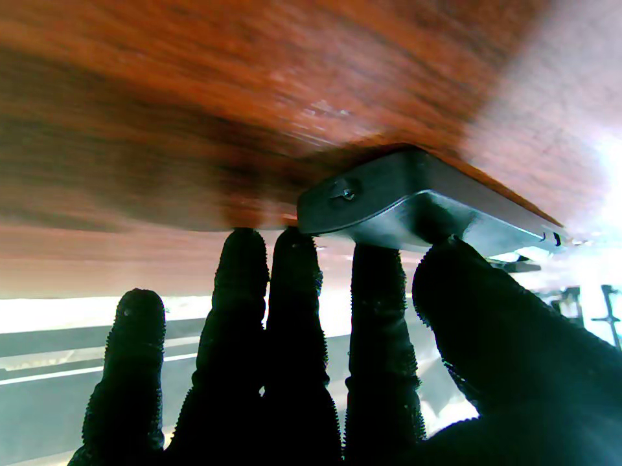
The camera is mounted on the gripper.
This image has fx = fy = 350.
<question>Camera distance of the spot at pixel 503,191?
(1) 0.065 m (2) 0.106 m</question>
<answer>(2) 0.106 m</answer>
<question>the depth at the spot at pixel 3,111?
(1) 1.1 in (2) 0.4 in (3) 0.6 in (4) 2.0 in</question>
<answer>(4) 2.0 in</answer>
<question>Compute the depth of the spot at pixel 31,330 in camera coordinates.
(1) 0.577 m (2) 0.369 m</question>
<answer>(2) 0.369 m</answer>
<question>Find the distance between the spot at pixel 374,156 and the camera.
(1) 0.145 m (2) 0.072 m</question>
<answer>(2) 0.072 m</answer>
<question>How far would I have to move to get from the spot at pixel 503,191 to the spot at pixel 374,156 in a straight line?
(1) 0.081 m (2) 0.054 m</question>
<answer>(2) 0.054 m</answer>
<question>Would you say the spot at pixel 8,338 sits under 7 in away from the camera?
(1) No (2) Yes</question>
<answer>(1) No</answer>
